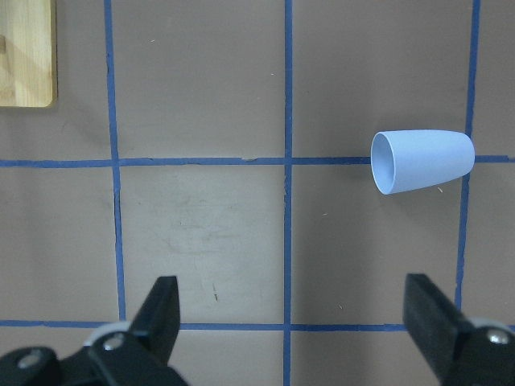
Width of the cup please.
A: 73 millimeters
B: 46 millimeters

A

